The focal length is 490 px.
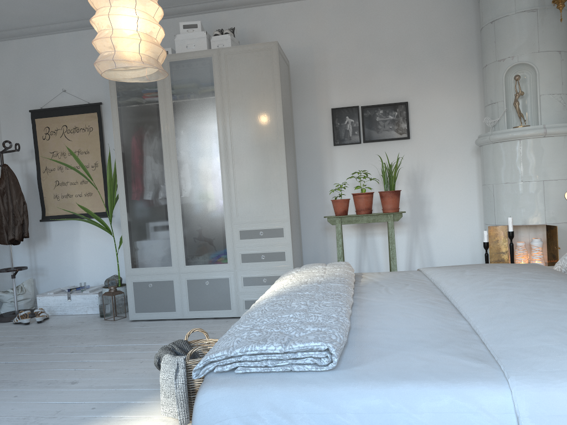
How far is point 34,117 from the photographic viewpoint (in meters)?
4.95

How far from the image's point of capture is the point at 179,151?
6.69 metres

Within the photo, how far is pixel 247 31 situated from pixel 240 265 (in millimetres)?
2221

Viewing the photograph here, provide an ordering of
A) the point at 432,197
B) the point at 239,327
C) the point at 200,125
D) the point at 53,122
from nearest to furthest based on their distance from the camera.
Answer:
the point at 239,327 < the point at 432,197 < the point at 53,122 < the point at 200,125

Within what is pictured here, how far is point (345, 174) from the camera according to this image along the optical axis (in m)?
4.53

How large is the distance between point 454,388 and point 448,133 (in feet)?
12.0

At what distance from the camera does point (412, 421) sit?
1.05 meters

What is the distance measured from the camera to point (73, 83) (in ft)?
16.1

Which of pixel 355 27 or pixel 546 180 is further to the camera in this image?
pixel 355 27

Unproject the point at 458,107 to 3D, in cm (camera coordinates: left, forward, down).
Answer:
(-155, 434, -101)

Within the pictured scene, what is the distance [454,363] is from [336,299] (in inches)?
21.0

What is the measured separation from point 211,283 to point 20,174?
2.57 meters

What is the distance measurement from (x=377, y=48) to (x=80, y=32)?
291cm

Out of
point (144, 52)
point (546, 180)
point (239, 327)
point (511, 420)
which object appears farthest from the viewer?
point (546, 180)

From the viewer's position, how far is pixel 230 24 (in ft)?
15.2

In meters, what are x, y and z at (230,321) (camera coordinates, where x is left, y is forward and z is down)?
(0.42, 3.91, 0.80)

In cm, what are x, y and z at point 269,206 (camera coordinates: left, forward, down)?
(11, 391, -12)

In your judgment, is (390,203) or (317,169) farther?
(317,169)

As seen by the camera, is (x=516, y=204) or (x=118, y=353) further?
(x=516, y=204)

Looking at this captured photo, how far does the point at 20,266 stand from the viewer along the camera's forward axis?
5126mm

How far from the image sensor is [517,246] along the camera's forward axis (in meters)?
3.73

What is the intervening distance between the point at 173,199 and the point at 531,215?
2.75 meters

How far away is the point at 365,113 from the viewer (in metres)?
4.45
